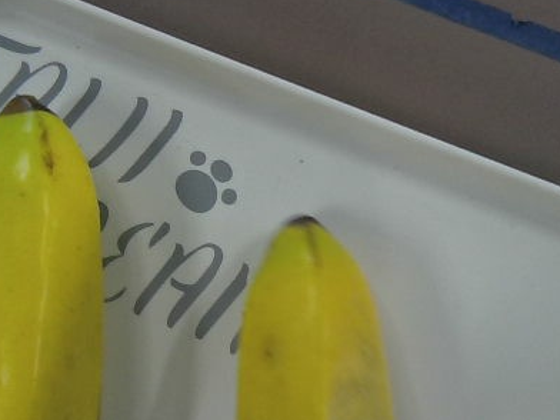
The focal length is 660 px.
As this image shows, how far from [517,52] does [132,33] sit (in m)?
0.127

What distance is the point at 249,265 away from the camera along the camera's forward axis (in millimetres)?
212

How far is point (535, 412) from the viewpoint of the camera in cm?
20.5

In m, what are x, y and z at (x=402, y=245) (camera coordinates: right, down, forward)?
(0.039, 0.011, 0.210)

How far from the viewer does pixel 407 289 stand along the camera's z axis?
20.9cm

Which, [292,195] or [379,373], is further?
[292,195]

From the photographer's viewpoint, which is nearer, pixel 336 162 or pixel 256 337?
pixel 256 337

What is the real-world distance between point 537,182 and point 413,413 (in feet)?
0.267

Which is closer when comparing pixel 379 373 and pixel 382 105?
pixel 379 373

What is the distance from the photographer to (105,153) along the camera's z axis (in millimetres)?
216

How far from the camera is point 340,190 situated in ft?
0.696

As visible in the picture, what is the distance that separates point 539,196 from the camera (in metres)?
0.205

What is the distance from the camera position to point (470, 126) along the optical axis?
0.214m

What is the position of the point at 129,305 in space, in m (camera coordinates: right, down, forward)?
(-0.047, 0.029, 0.212)

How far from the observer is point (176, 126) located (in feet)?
0.708

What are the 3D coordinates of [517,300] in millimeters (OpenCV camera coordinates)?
(75, 29, 207)

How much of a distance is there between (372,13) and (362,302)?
0.099 m

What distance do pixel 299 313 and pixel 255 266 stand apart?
4.1cm

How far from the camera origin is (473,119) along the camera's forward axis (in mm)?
214

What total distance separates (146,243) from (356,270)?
0.069m

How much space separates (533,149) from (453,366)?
0.075 m
